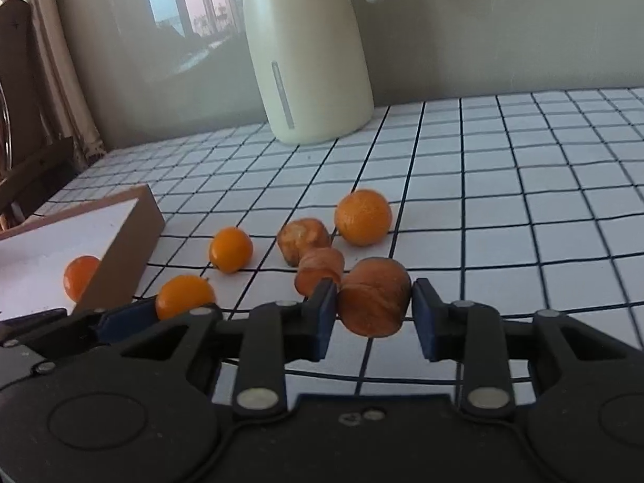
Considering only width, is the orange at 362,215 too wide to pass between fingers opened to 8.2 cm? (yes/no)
No.

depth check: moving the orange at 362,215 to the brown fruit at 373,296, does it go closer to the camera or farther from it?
Closer.

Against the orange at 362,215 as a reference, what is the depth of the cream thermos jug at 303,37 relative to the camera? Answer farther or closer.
Farther.

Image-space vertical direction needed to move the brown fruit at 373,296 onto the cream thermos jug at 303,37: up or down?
Up.

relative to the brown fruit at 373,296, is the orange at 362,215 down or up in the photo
Up.

